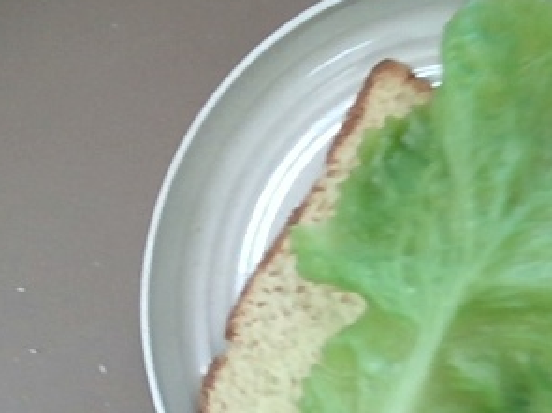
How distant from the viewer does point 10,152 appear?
0.330 metres

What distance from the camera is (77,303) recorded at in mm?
300

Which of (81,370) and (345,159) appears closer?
(345,159)

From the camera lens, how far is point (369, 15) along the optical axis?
0.236 meters

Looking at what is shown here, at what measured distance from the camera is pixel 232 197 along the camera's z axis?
0.260 m

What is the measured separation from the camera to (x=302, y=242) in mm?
211

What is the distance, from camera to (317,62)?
0.247 meters

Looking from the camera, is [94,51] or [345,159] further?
[94,51]

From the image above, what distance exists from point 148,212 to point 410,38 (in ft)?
0.402

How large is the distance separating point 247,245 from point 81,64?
4.64 inches

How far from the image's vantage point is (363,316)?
19.2cm

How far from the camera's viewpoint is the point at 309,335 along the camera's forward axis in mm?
220

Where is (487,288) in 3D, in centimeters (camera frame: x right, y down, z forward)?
(5.4, 2.1, 18.0)

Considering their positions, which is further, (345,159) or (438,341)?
(345,159)

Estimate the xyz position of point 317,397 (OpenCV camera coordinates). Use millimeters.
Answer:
(11, 52, 193)

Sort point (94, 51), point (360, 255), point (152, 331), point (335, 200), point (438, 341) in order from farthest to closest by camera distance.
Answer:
1. point (94, 51)
2. point (152, 331)
3. point (335, 200)
4. point (360, 255)
5. point (438, 341)

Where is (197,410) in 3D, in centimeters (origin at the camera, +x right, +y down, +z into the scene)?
(-2.6, 6.9, 24.4)

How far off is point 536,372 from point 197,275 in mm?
124

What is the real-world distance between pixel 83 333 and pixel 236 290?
7.7cm

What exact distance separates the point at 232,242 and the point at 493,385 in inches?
4.35

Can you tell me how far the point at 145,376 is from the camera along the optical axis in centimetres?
27.9

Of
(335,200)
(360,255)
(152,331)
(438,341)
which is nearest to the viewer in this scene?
(438,341)

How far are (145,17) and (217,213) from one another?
0.097 meters
